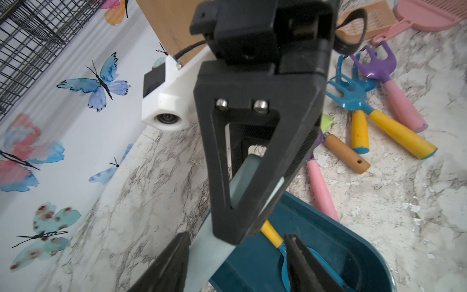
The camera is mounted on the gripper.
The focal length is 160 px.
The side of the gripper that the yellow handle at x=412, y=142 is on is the right.
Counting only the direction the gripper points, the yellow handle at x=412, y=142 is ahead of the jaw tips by 18 cm.
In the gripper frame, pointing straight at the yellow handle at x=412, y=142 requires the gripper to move down.
